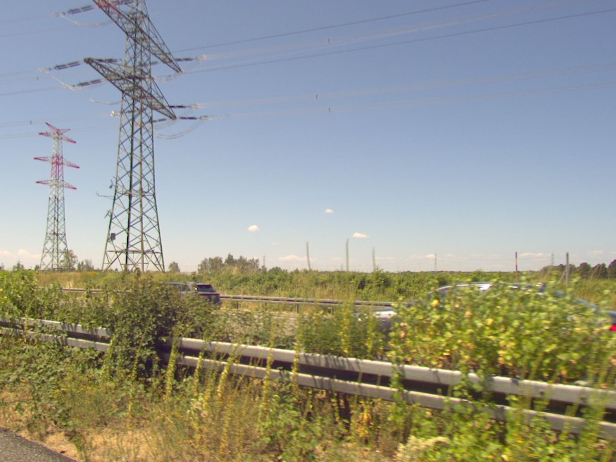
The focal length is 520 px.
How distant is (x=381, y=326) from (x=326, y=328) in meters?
0.49

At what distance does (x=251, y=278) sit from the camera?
34.2 m

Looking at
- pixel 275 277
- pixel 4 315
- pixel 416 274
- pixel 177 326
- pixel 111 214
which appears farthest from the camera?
pixel 111 214

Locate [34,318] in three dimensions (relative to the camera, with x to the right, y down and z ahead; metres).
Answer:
(-4.07, 1.25, 7.24)

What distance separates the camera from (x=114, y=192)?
64.4 metres

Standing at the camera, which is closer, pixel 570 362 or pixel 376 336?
pixel 570 362

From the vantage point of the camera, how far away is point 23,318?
709 centimetres

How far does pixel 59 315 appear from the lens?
6923mm

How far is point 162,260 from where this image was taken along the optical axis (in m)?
67.5

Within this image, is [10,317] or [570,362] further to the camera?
[10,317]

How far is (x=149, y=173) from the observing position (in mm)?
66955

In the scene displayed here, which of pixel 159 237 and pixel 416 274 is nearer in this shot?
pixel 416 274

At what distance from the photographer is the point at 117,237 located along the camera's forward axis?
207 ft

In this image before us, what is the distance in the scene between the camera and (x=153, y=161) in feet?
222

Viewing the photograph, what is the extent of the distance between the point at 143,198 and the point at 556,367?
68385 millimetres

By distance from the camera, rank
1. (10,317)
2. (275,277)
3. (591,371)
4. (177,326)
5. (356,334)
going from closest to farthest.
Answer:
(591,371) → (356,334) → (10,317) → (177,326) → (275,277)

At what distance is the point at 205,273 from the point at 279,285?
6.77m

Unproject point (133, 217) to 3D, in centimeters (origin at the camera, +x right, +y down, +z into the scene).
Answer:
(-2181, -168, 6315)

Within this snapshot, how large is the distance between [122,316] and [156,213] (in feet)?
207

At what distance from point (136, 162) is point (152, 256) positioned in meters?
11.8

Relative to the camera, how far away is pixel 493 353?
4.08 meters

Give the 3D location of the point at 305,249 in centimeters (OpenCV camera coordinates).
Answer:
(-3, 16, 467)

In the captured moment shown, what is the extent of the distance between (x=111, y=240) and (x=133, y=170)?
29.7 ft
